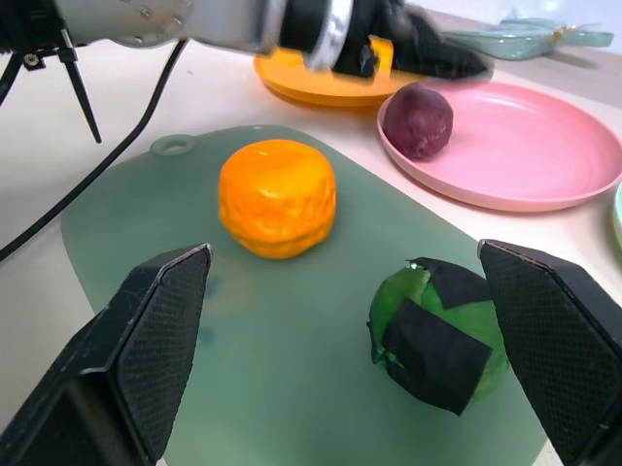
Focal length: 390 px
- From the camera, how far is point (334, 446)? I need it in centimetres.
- Close to 15.8cm.
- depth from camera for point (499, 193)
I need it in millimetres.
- The depth is 278mm.
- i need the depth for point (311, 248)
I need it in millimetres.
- The camera is 244mm from point (311, 248).
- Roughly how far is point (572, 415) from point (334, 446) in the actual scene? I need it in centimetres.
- They're about 11.4cm apart.
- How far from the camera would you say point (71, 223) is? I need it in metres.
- It's about 0.260m away.
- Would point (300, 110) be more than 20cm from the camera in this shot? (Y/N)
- Y.
